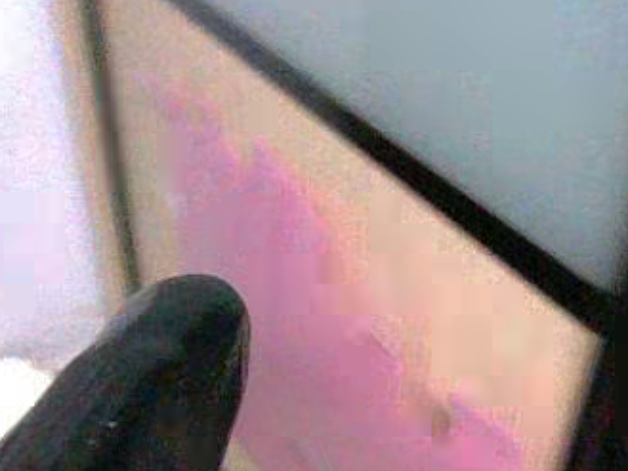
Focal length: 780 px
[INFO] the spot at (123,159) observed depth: 0.993 metres
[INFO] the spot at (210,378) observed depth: 0.088 metres
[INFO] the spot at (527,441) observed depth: 0.368 metres
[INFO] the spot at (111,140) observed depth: 1.014 metres
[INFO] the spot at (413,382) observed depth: 0.457 metres
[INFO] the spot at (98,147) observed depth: 1.044 metres
